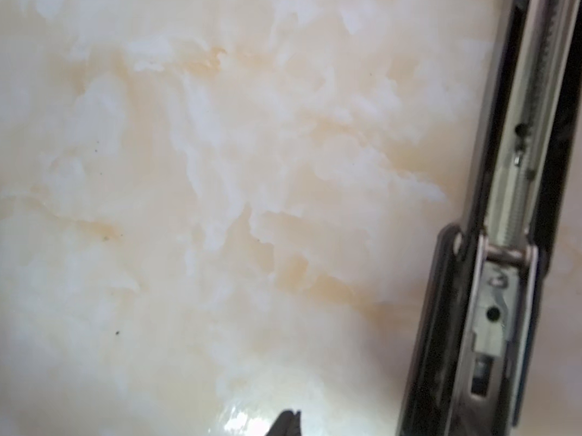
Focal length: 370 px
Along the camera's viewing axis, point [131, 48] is 6.4 inches out.
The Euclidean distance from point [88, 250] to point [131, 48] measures 3.0 inches.
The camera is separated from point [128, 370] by 6.1 inches.
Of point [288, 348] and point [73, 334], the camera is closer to point [288, 348].
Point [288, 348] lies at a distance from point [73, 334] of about 3.4 inches.
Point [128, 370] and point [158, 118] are 3.6 inches apart.
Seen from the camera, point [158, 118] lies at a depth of 6.2 inches.
